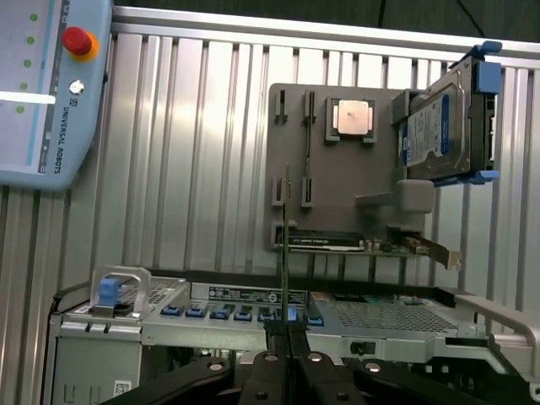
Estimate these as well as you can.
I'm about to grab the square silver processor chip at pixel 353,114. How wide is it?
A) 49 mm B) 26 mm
A) 49 mm
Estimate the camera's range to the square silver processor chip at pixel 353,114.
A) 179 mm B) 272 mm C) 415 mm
C) 415 mm
